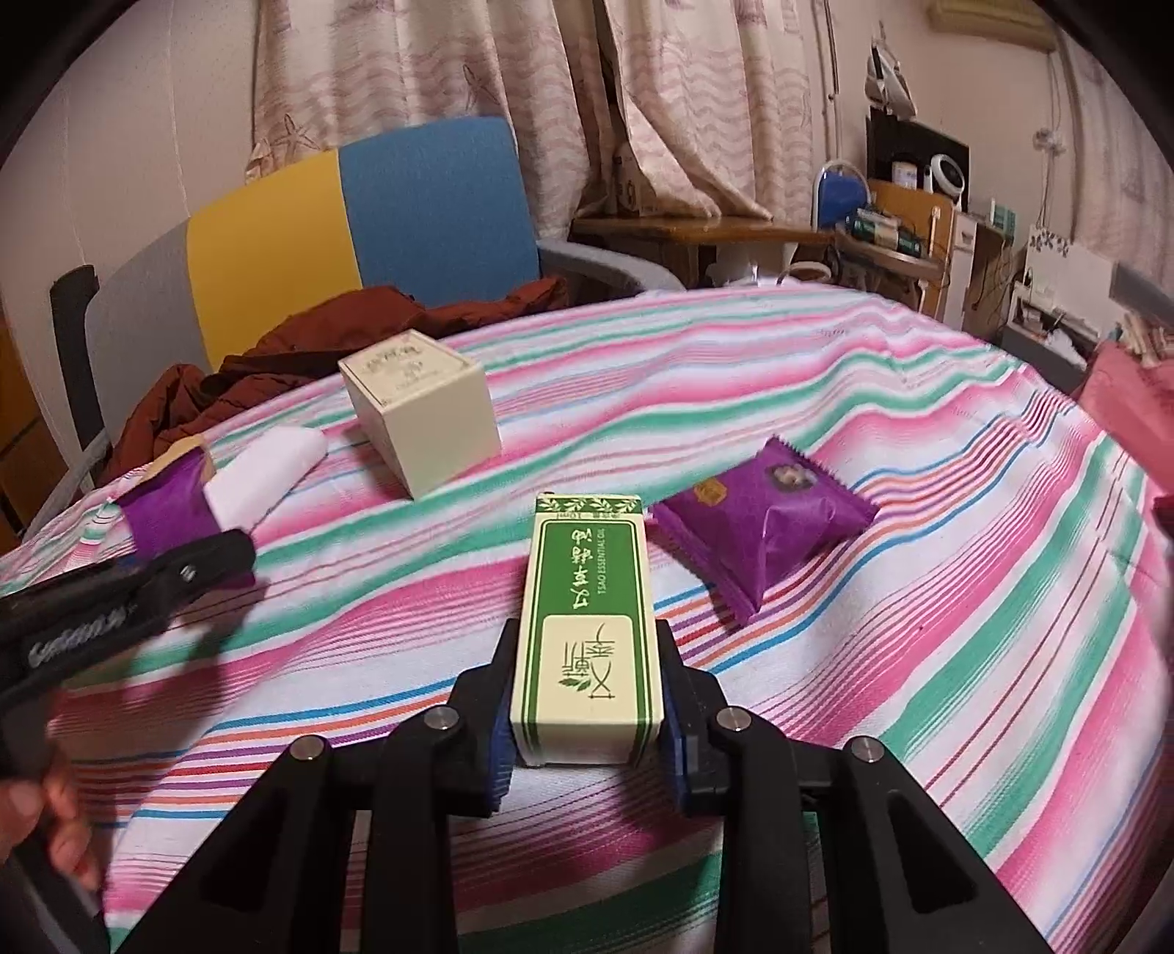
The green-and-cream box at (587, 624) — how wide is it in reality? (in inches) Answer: The width of the green-and-cream box at (587, 624) is 1.2 inches.
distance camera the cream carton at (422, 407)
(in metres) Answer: From the viewpoint of this photo, the cream carton at (422, 407) is 0.181 metres away.
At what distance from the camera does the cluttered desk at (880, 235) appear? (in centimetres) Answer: Along the camera's viewing axis, the cluttered desk at (880, 235) is 104.6 centimetres out.
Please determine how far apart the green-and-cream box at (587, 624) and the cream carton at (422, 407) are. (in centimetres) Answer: Measured in 3D, the distance from the green-and-cream box at (587, 624) to the cream carton at (422, 407) is 12.9 centimetres.
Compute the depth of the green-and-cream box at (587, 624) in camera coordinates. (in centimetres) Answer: Along the camera's viewing axis, the green-and-cream box at (587, 624) is 9.9 centimetres out.
